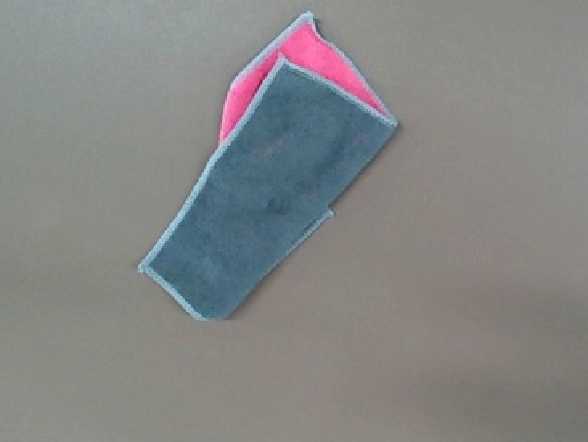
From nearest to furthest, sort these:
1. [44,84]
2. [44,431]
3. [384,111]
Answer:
1. [384,111]
2. [44,84]
3. [44,431]

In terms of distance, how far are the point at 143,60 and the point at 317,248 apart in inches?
8.44

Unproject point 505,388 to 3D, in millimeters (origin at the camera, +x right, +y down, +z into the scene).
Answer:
(197, 155, 551)

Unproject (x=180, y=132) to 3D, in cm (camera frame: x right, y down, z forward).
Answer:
(-9.5, -7.5, 55.8)

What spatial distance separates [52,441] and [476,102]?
51.1 centimetres

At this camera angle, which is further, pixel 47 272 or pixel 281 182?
pixel 47 272

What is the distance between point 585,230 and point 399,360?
204 millimetres

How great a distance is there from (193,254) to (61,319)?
5.58 inches

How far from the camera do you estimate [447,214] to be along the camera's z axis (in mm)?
533

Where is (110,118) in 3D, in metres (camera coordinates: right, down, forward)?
(-0.155, -0.087, 0.564)

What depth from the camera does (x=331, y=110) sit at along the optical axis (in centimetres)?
53.1

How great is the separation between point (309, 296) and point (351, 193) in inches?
3.97

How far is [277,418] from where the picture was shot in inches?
23.13

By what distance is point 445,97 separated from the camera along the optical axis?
1.702ft

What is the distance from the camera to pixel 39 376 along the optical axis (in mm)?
613

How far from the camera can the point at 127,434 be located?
2.004 ft

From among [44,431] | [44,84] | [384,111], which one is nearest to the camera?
[384,111]

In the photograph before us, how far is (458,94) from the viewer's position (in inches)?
20.36

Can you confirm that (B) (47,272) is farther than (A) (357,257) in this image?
Yes

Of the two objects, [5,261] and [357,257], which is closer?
[357,257]

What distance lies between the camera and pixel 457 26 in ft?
1.670

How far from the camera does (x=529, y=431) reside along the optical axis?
554 millimetres

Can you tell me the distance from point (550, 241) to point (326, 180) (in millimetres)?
203
